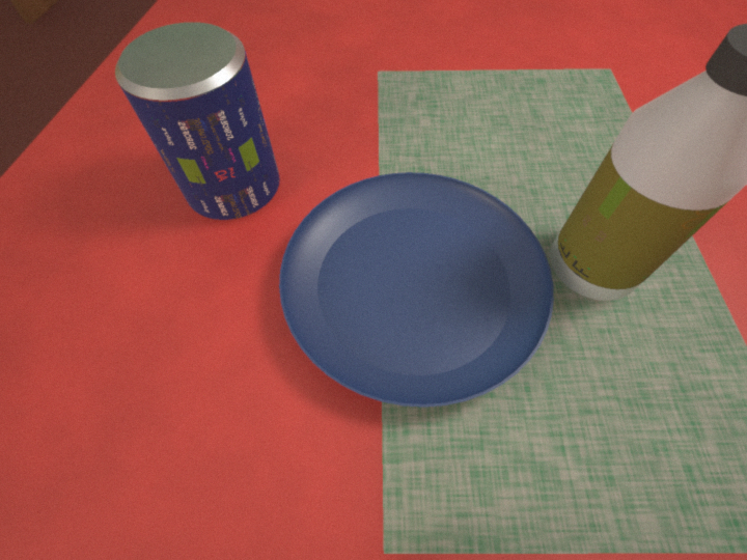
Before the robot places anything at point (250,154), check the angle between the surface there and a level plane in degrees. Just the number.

90

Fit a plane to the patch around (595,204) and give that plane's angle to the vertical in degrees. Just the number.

0

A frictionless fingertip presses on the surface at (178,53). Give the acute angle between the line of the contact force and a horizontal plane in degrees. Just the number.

90

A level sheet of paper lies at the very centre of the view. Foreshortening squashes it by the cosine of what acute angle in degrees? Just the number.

31

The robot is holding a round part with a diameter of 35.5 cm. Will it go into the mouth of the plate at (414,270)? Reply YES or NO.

NO

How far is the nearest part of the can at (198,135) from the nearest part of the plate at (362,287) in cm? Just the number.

4.3

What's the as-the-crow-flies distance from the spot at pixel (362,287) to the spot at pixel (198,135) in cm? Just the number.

13.6

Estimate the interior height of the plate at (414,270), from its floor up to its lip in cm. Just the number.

1.5

